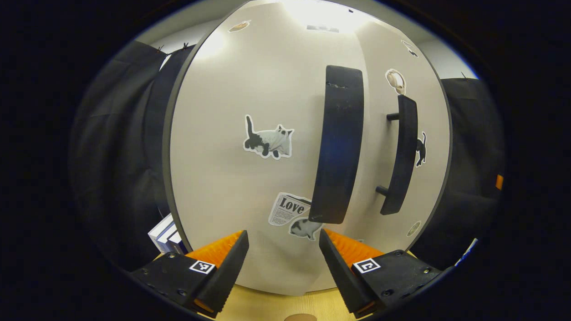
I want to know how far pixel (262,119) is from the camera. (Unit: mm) 156 millimeters
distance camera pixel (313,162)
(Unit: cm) 16.5 centimeters
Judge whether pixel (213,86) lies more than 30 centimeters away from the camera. No
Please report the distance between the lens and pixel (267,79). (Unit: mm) 147 millimeters
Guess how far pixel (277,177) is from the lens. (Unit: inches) 6.6 inches
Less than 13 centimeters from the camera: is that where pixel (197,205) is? No
